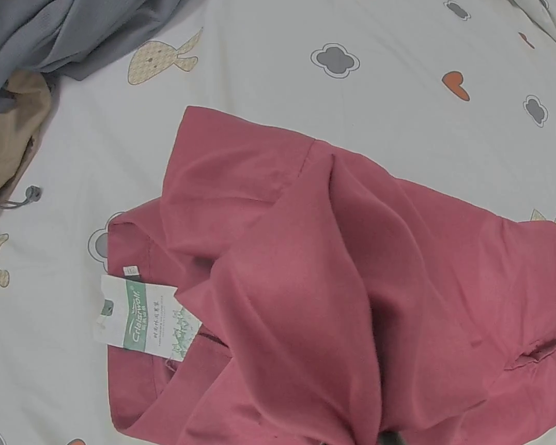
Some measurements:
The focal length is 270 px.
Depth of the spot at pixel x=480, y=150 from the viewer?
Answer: 9.0 inches
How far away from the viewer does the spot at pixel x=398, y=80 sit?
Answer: 9.8 inches
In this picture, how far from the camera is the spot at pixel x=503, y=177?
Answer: 8.7 inches
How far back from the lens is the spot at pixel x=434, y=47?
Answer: 10.6 inches
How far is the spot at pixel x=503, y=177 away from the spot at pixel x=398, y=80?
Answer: 6.0 inches
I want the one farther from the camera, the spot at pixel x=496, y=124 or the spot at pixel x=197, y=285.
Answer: the spot at pixel x=496, y=124
